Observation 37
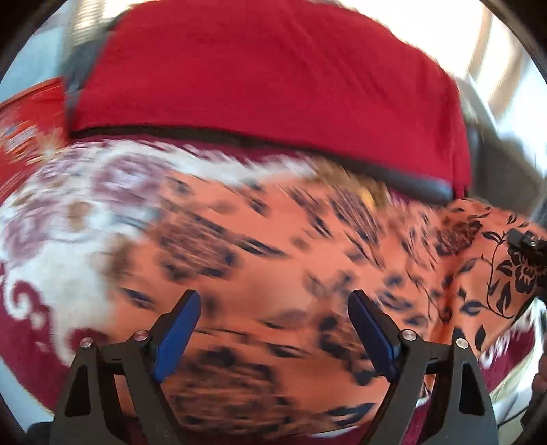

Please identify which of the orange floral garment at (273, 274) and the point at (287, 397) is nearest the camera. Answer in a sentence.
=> Of the orange floral garment at (273, 274) and the point at (287, 397), the camera is closer to the point at (287, 397).
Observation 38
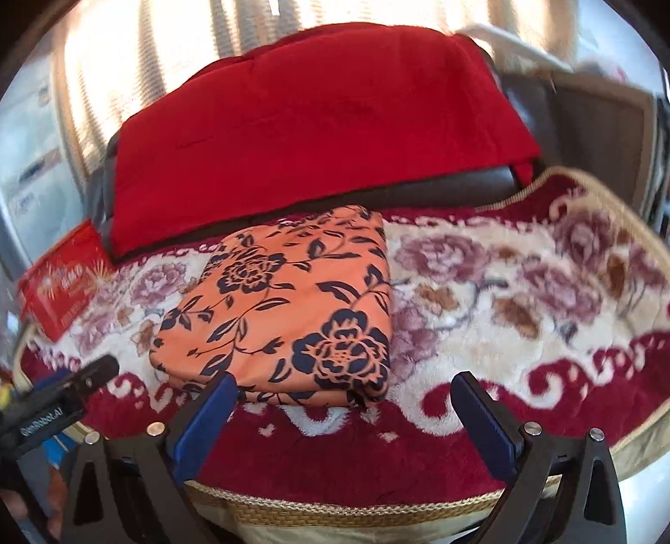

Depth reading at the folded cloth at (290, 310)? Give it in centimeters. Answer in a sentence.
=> The folded cloth at (290, 310) has a depth from the camera of 23.0 cm.
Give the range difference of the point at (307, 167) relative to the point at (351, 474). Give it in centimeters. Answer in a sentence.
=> The depth gap between the point at (351, 474) and the farther point at (307, 167) is 37.4 cm.
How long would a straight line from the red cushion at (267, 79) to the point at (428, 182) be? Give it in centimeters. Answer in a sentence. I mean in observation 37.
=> The vector from the red cushion at (267, 79) to the point at (428, 182) has a length of 45.4 cm.
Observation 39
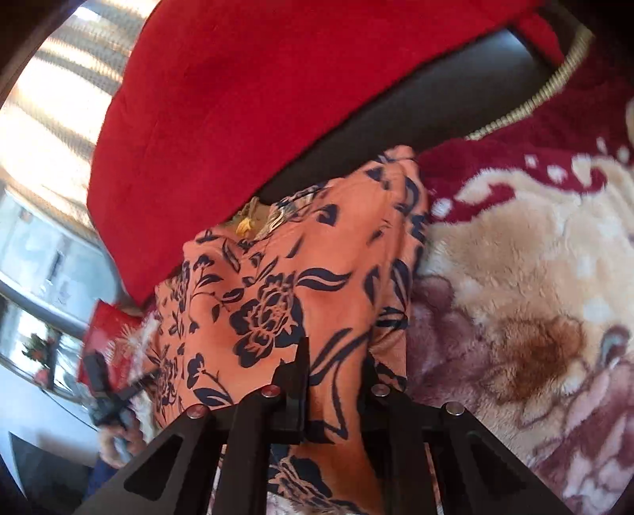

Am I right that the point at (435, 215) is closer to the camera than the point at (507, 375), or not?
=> No
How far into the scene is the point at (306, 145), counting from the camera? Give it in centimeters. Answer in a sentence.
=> The point at (306, 145) sits 25.8 cm from the camera.
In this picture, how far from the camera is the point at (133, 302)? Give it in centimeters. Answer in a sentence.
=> As far as I can tell, the point at (133, 302) is 72.0 cm from the camera.
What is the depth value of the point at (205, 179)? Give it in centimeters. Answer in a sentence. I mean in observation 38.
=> The range from the camera to the point at (205, 179) is 56.7 cm.
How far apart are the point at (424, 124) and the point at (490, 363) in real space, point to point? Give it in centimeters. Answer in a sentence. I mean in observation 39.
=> The estimated distance from the point at (490, 363) to the point at (424, 124) is 22.5 cm.
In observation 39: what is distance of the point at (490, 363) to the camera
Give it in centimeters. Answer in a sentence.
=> The estimated depth of the point at (490, 363) from the camera is 10.1 cm.
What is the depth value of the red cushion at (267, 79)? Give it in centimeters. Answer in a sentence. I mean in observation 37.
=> The depth of the red cushion at (267, 79) is 36.3 cm.
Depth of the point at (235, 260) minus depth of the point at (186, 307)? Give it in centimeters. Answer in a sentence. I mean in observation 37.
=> With the point at (186, 307) set to zero depth, the point at (235, 260) sits at 6.0 cm.
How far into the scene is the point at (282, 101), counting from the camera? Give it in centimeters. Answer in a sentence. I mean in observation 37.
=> Looking through the camera, the point at (282, 101) is about 37.5 cm away.
